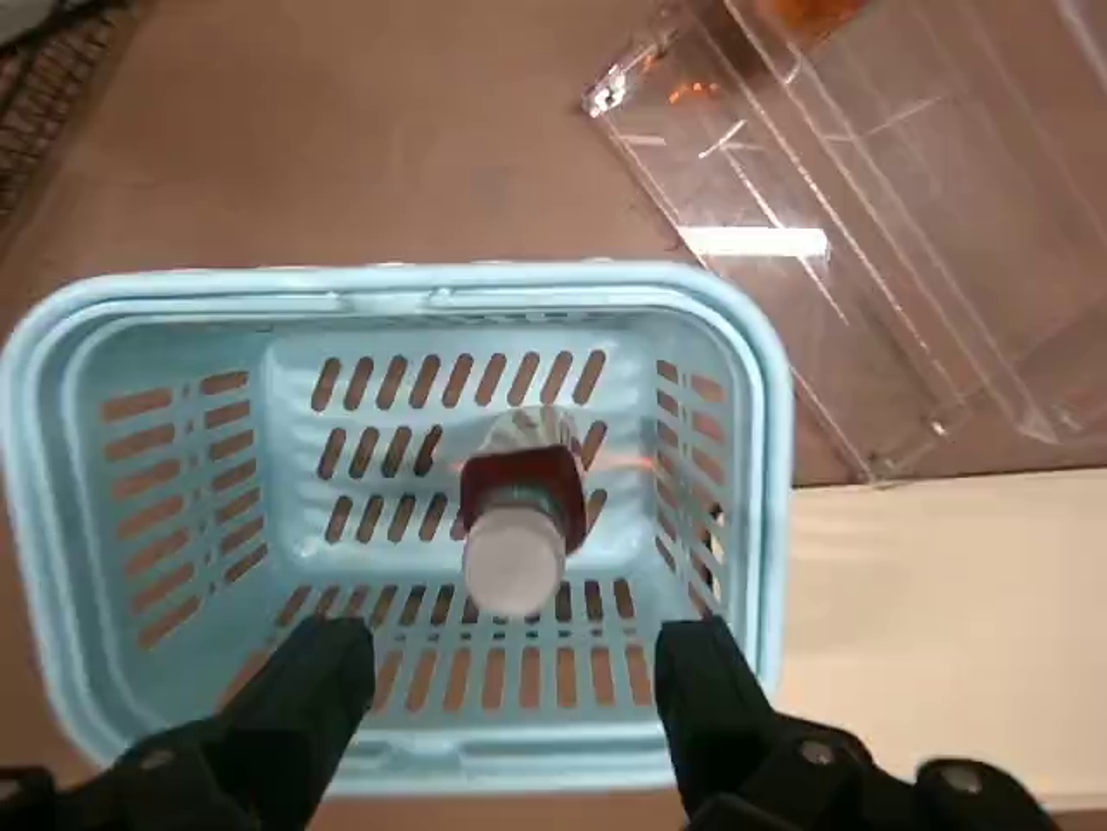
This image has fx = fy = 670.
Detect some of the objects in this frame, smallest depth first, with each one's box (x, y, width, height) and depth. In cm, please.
- bottle with white cap: [460, 407, 126, 211]; 28.1 cm
- light blue plastic basket: [0, 263, 792, 530]; 37.2 cm
- clear plastic container: [585, 0, 522, 478]; 42.4 cm

